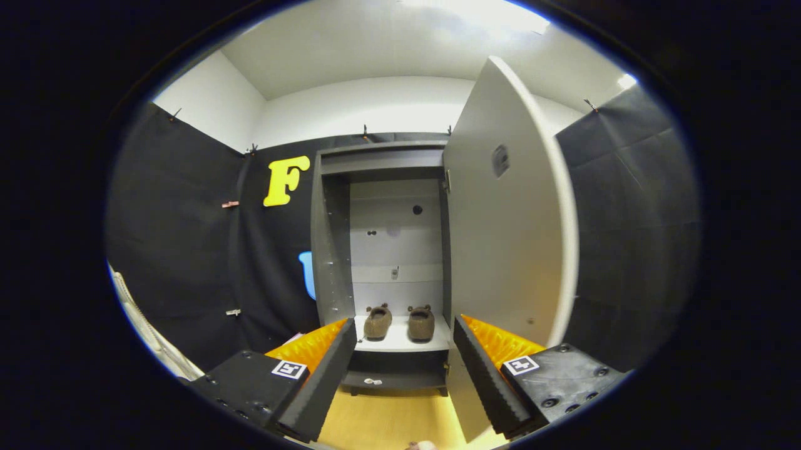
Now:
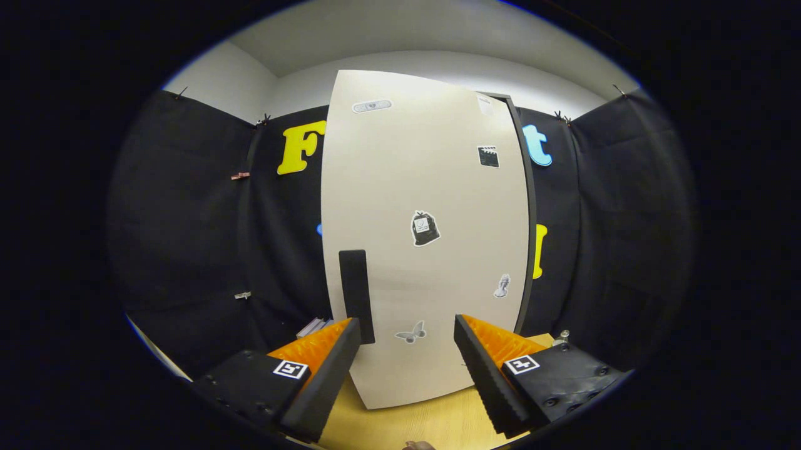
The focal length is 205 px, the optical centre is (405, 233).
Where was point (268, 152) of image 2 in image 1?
[256, 183]
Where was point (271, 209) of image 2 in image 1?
[258, 237]
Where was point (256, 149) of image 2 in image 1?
[245, 179]
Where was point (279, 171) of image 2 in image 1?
[265, 203]
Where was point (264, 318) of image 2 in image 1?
[252, 333]
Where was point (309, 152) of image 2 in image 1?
[292, 187]
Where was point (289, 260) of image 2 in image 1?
[274, 283]
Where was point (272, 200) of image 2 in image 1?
[259, 229]
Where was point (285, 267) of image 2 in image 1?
[271, 289]
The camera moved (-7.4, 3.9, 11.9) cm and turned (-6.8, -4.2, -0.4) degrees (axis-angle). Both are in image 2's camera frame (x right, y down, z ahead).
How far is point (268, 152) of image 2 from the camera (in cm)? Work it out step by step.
In image 1: (256, 183)
Lens distortion: too large to triangulate
Estimated depth ~ 81.0 cm
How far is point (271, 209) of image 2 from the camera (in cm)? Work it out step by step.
In image 1: (258, 237)
Lens distortion: too large to triangulate
Estimated depth ~ 81.1 cm
